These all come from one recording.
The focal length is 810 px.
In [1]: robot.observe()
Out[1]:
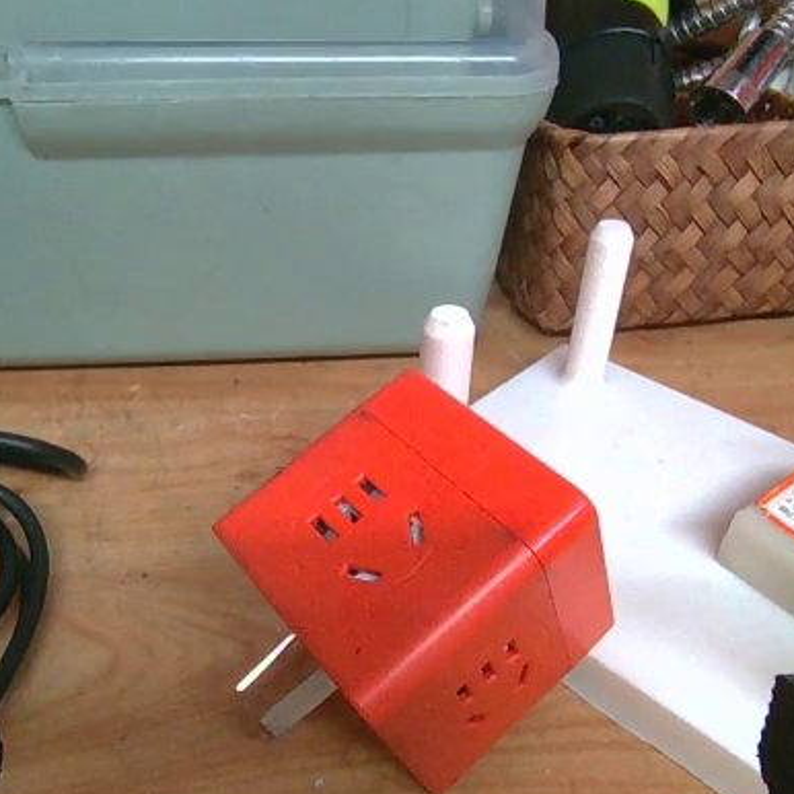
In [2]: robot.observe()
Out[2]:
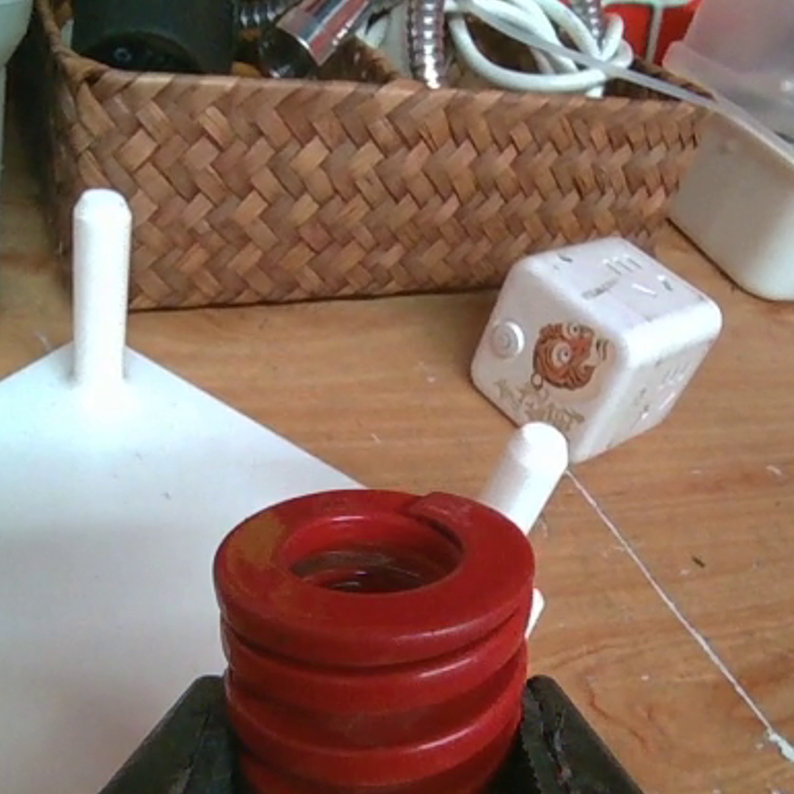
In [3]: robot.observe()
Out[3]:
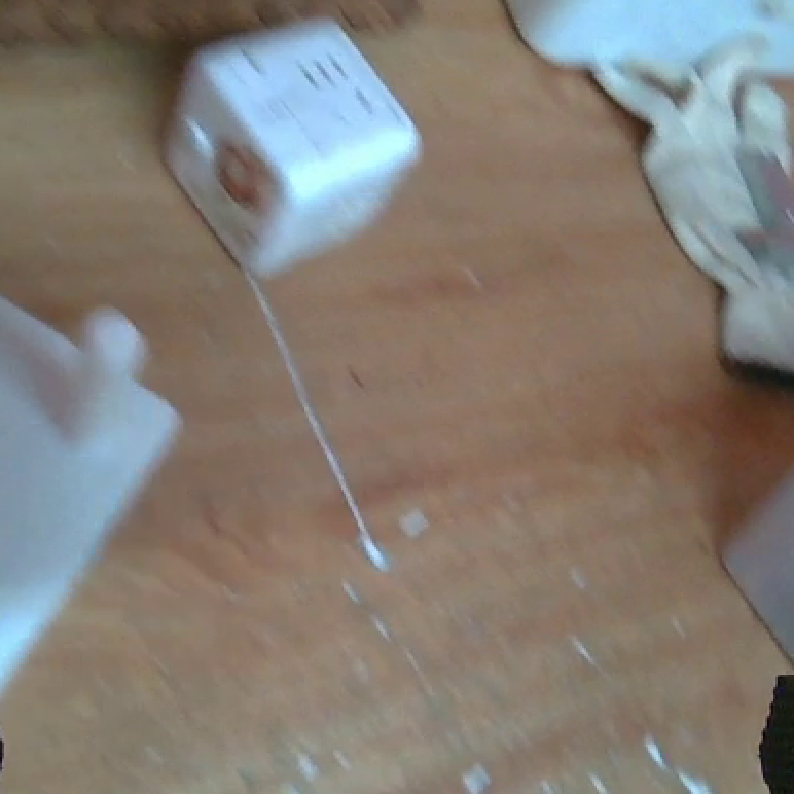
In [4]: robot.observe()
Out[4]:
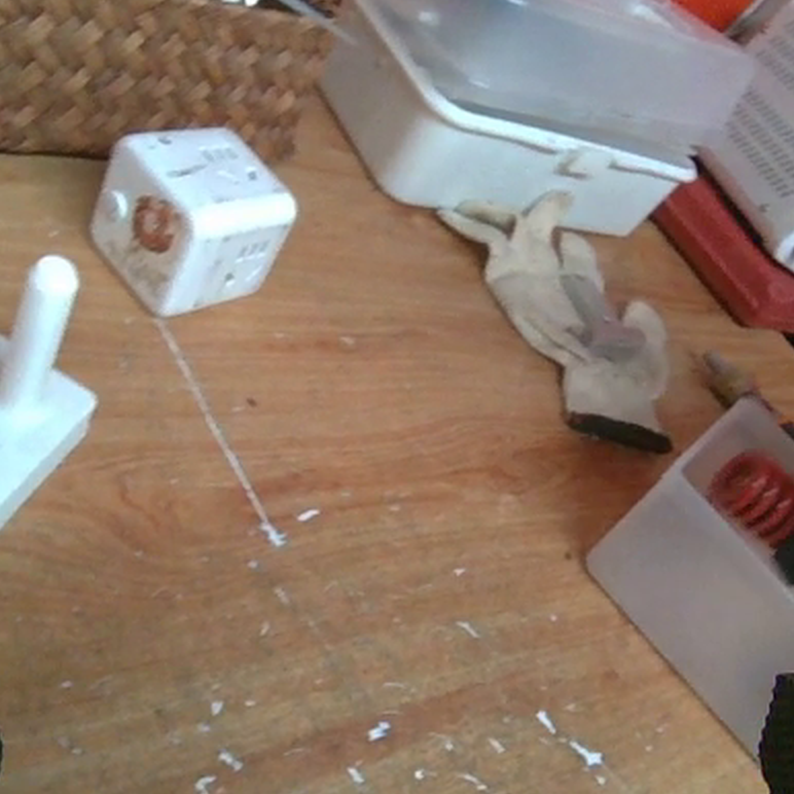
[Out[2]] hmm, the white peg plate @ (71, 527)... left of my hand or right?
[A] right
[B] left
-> [B] left
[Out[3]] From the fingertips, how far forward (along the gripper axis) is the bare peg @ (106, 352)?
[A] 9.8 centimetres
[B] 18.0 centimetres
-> [A] 9.8 centimetres
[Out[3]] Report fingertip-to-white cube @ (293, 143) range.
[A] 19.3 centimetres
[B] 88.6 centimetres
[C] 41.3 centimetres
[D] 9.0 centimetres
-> [A] 19.3 centimetres
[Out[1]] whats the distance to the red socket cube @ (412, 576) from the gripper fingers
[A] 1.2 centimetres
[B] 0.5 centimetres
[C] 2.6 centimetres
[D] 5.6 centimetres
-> [D] 5.6 centimetres
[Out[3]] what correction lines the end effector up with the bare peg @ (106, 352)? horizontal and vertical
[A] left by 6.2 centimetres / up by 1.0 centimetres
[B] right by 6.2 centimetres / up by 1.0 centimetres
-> [A] left by 6.2 centimetres / up by 1.0 centimetres
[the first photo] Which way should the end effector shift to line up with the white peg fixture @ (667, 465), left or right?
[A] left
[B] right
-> [B] right
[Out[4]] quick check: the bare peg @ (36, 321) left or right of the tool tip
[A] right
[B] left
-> [B] left
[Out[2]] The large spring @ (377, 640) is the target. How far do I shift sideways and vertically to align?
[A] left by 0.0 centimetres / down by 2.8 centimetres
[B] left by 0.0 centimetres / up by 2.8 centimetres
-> [B] left by 0.0 centimetres / up by 2.8 centimetres
